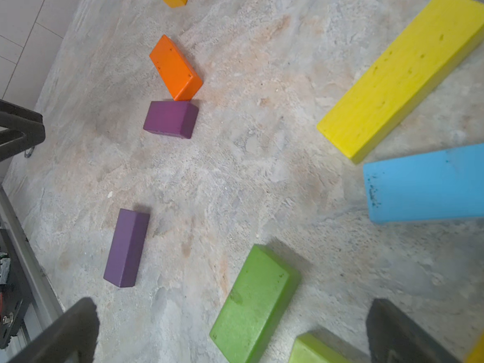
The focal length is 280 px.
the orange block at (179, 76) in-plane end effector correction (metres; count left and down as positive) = [+0.053, -0.028]
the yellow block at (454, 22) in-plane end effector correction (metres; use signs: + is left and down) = [-0.109, -0.080]
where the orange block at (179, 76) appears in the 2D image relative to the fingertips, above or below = above
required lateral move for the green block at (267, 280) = right
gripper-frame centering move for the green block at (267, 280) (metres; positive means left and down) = [-0.020, +0.047]
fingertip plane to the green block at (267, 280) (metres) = 0.051
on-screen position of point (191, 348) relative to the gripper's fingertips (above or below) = below
